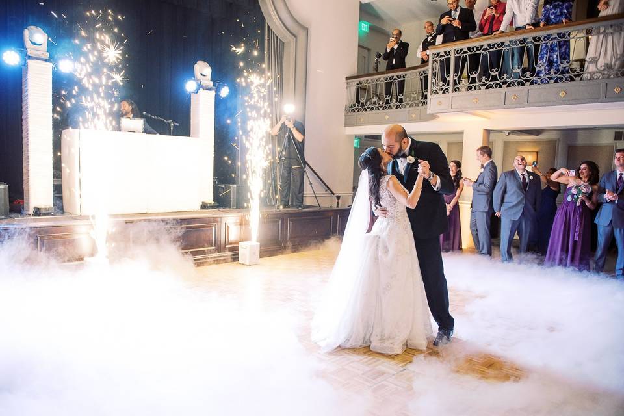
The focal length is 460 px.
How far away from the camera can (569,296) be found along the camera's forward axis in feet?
16.8

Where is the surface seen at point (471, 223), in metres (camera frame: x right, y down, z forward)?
(2.61, 0.25, 7.53)

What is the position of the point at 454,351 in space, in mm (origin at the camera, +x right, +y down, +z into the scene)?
(1077, 1082, 3475)

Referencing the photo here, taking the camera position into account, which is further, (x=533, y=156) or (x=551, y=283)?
(x=533, y=156)

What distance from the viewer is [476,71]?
750 cm

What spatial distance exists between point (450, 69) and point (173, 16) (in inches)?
201

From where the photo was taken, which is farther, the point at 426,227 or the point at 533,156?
the point at 533,156

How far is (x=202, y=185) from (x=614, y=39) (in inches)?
245

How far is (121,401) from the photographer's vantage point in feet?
8.52

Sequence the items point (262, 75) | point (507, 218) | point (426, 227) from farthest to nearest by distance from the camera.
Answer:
1. point (262, 75)
2. point (507, 218)
3. point (426, 227)

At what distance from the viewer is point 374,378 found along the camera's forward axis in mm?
2990

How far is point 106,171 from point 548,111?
6555mm

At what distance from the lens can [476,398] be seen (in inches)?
108

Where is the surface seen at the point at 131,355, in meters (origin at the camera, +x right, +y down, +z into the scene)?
(-1.28, 1.04, 3.26)

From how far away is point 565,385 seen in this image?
2.95 meters

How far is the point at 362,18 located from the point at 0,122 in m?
8.31

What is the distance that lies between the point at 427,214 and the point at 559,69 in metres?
4.53

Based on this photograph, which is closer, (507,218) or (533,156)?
(507,218)

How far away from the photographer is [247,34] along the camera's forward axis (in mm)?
8773

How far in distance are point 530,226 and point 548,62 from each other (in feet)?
7.99

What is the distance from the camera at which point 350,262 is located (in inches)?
141

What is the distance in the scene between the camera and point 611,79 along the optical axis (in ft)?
19.8

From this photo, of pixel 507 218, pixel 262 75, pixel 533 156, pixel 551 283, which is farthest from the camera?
pixel 533 156
